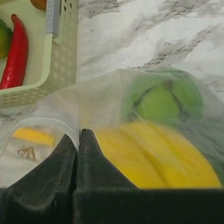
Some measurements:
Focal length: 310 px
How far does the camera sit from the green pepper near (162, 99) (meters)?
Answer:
0.339 m
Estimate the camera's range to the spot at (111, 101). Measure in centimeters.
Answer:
37.8 cm
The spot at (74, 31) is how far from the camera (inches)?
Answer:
17.1 in
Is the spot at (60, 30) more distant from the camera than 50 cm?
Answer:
nope
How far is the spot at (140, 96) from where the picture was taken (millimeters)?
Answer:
353 mm
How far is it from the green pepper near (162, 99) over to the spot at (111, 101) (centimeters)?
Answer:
6.8 cm
